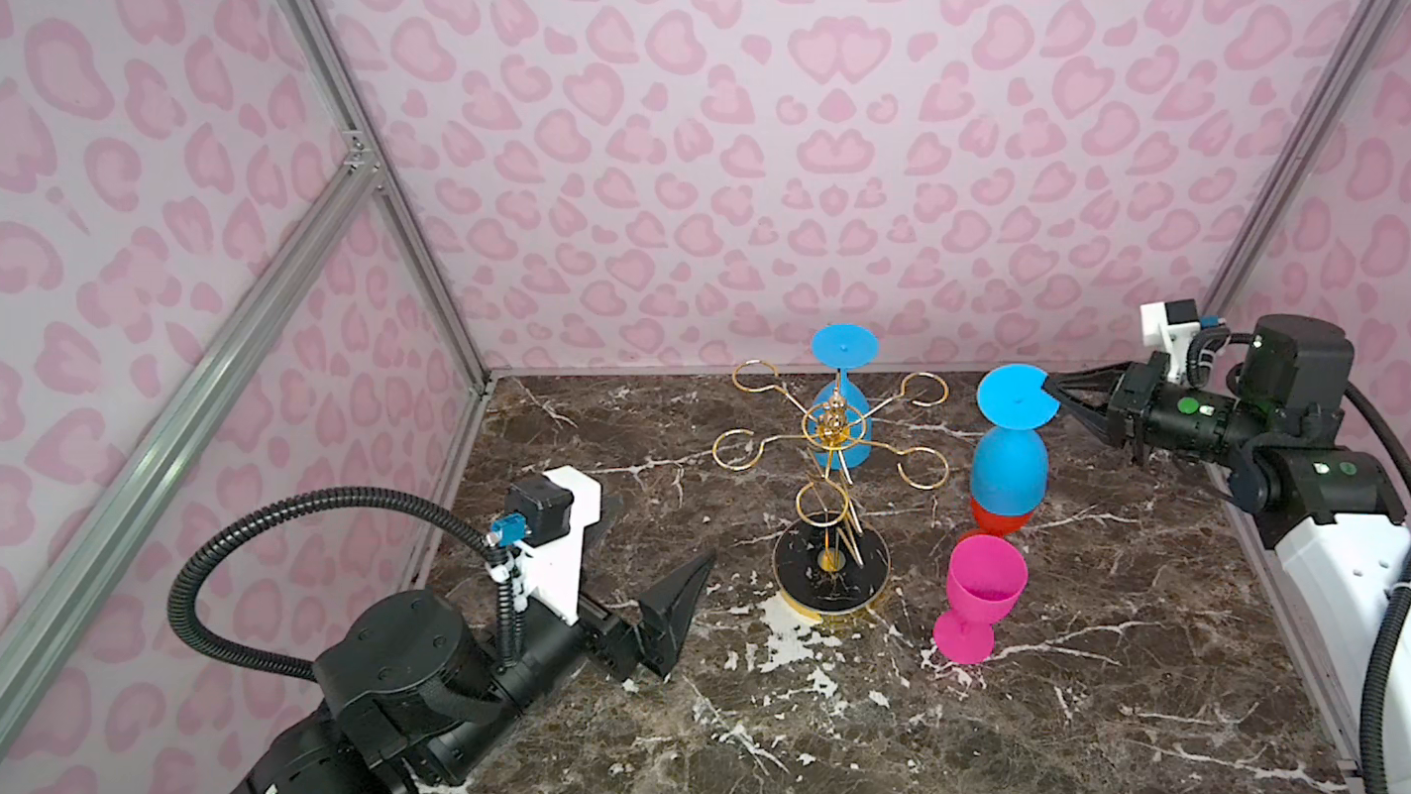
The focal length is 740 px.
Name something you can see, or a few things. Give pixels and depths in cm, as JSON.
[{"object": "aluminium frame strut diagonal", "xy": [53, 612], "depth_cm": 53.2}]
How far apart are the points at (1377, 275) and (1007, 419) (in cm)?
55.3
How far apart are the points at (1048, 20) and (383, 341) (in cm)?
94.4
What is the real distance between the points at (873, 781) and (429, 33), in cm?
99.4
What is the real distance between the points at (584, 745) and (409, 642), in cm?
54.7
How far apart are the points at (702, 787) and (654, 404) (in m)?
0.582
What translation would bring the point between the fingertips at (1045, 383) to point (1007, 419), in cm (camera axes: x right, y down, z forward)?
-3.9, 3.5, -0.9
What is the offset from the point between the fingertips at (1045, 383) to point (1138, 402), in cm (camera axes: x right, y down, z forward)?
4.2, 2.3, -9.7
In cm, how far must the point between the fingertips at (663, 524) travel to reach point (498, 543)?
15.4
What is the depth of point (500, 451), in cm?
113.4
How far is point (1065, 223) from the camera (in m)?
1.066
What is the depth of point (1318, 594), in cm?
49.2
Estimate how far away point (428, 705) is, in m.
0.371
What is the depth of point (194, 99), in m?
0.703
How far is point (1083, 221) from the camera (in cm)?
106.7
